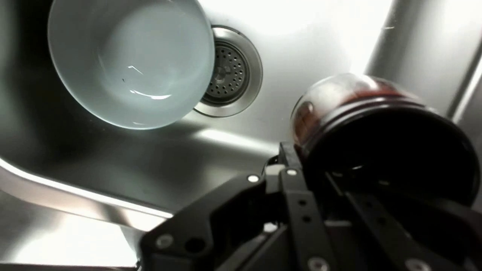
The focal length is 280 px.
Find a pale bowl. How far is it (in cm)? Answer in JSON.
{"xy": [143, 75], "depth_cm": 37.2}
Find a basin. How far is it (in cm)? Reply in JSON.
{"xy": [263, 125], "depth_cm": 38.5}
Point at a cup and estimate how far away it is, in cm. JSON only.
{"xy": [338, 93], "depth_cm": 15.5}
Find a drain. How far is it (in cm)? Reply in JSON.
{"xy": [228, 75], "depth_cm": 37.0}
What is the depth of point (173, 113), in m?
0.33
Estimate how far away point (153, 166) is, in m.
0.34
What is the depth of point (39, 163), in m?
0.27
